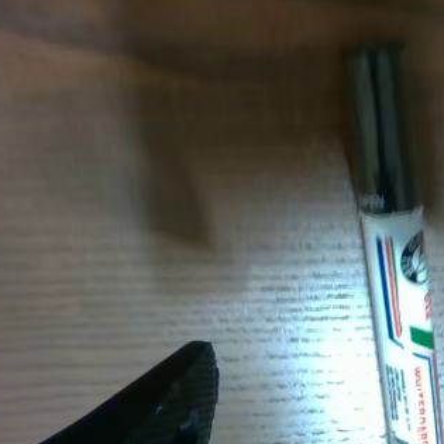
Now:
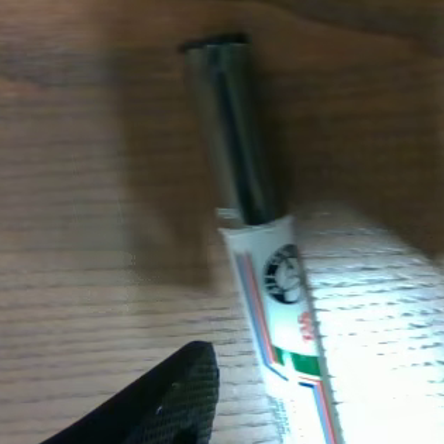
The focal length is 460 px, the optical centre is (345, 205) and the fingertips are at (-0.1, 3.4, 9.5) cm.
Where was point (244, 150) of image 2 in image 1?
[390, 144]
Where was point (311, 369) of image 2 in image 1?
[428, 342]
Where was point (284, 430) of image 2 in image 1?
[399, 397]
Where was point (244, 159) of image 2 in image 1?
[390, 153]
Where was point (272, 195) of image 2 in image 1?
[411, 186]
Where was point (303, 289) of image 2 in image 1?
[427, 271]
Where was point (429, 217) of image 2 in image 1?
out of view
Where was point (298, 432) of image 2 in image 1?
[411, 398]
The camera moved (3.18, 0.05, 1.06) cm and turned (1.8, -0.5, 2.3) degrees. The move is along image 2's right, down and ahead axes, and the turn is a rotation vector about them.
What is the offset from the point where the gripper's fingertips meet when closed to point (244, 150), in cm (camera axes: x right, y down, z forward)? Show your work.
Same point in image 1: (390, 144)
Lens distortion: small
With the camera's turn undone = (390, 144) rotated by (-1.8, 0.5, -2.3) degrees = (392, 157)
Parallax in x = 392 - 244 = 148 px
Pixels from centre = 392 - 345 = 47 px
Depth = (focal length × move right - pixels from centre × move ahead) / parallax = (460 × 3.18 - 47 × 1.06) / 148 = (1462.8 - 49.82) / 148 = 1412.98 / 148 = 9.5 cm
Right of the camera = (x - centre x) × depth / focal length = (244 - 345) × 9.5 / 460 = -2.1 cm
Down from the camera = (y - centre y) × depth / focal length = (150 - 205) × 9.5 / 460 = -1.1 cm
From the fingertips = (right, down, depth) - fingertips = (-2.1, -1.1, 9.5) - (-0.1, 3.4, 9.5) = (-2.0, -4.5, 0.0) cm
Between the fingers? no
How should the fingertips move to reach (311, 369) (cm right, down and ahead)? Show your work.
Same point in image 1: (428, 342)
Lens distortion: small
With the camera's turn undone = (428, 342) rotated by (-1.8, 0.5, -2.3) degrees = (439, 355)
Parallax in x = 439 - 311 = 128 px
Pixels from centre = 439 - 345 = 94 px
Depth = (focal length × move right - pixels from centre × move ahead) / parallax = (460 × 3.18 - 94 × 1.06) / 128 = (1462.8 - 99.64) / 128 = 1363.16 / 128 = 10.6 cm
Right of the camera = (x - centre x) × depth / focal length = (311 - 345) × 10.6 / 460 = -0.8 cm
Down from the camera = (y - centre y) × depth / focal length = (369 - 205) × 10.6 / 460 = 3.8 cm
From the fingertips = (right, down, depth) - fingertips = (-0.8, 3.8, 10.6) - (-0.1, 3.4, 9.5) = (-0.7, 0.4, 1.1) cm
Between the fingers? maybe
